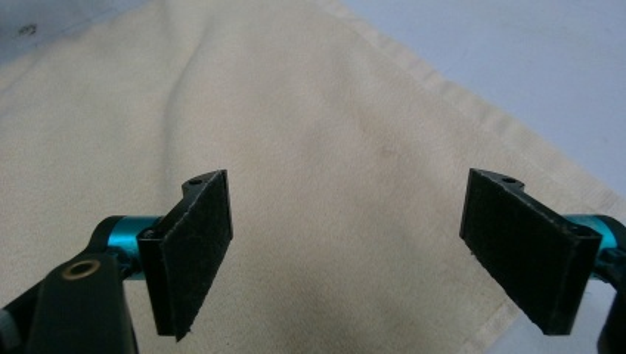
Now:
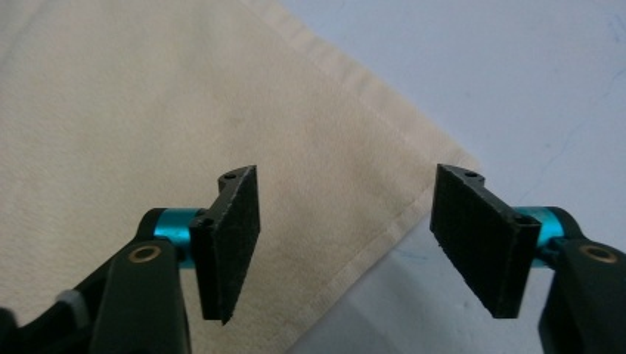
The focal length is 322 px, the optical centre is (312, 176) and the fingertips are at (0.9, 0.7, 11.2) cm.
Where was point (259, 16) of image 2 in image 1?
[391, 60]
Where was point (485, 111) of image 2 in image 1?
out of view
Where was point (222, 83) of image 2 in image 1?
[368, 117]
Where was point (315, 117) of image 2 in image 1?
[461, 153]
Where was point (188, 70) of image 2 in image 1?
[334, 104]
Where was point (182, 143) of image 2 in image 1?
[340, 169]
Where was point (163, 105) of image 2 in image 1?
[315, 134]
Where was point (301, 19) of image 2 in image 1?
[431, 64]
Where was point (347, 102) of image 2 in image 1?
[490, 142]
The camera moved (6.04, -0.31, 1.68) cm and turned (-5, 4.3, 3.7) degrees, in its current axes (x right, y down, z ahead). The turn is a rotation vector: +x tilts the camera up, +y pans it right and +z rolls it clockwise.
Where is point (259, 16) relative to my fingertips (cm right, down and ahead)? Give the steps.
In image 1: (391, 60)
Lens distortion: small
Corrected for the turn = (391, 60) rotated by (5, -4.3, -3.7) degrees = (360, 25)
Parallax in x = 360 - 259 = 101 px
Pixels from centre = 360 - 312 = 48 px
Depth = (focal length * move right - pixels from centre * move ahead) / parallax = (322 * 6.04 - 48 * 1.68) / 101 = (1944.88 - 80.64) / 101 = 1864.24 / 101 = 18.5 cm
Right of the camera = (x - centre x) * depth / focal length = (259 - 312) * 18.5 / 322 = -3.0 cm
Down from the camera = (y - centre y) * depth / focal length = (16 - 176) * 18.5 / 322 = -9.2 cm
From the fingertips = (right, down, depth) - fingertips = (-3.0, -9.2, 18.5) - (0.9, 0.7, 11.2) = (-3.9, -9.9, 7.3) cm
If I closed now, would that point be between the fingertips? no
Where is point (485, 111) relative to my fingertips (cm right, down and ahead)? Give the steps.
In image 1: out of view, so can't triangulate
Depth by eye ≈ 14.4 cm
Right of the camera = (x - centre x) * depth / focal length = (485 - 312) * 14.4 / 322 = 7.7 cm
Down from the camera = (y - centre y) * depth / focal length = (111 - 176) * 14.4 / 322 = -2.9 cm
From the fingertips = (right, down, depth) - fingertips = (7.7, -2.9, 14.4) - (0.9, 0.7, 11.2) = (6.8, -3.6, 3.2) cm
If I closed now, would that point be between the fingertips? no
